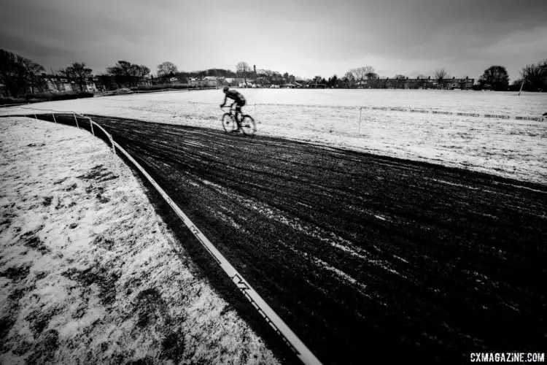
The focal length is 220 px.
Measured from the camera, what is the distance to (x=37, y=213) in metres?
4.81

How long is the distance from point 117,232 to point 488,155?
10850mm

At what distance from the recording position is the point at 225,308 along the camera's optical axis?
96.7 inches

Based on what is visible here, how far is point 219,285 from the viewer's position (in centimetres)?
275

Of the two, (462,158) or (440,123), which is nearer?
(462,158)

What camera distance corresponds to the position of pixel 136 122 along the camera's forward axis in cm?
1521

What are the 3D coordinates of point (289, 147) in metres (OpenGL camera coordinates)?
(0.61, 1.38, -8.47)

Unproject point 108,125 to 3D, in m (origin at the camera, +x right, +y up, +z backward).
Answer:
(-10.95, 3.80, -14.34)

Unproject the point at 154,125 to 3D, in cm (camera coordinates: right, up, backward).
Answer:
(-745, 355, -1359)

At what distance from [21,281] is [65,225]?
146cm

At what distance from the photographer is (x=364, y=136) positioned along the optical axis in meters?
10.2

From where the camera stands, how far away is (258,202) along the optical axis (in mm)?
4578

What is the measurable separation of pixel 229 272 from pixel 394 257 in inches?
90.3

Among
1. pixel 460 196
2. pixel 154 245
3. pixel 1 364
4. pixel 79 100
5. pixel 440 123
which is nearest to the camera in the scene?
pixel 1 364

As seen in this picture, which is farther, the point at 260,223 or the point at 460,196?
the point at 460,196

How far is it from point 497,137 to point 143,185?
47.1ft

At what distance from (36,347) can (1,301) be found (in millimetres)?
1214

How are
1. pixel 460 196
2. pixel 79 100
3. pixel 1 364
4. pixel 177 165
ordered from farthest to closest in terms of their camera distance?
pixel 79 100
pixel 177 165
pixel 460 196
pixel 1 364

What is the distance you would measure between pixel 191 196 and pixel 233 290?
9.41 ft

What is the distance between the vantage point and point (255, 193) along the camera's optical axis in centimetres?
495

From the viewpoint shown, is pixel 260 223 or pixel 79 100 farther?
pixel 79 100

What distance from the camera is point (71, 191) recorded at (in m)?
5.62

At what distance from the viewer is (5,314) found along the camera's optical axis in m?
2.58
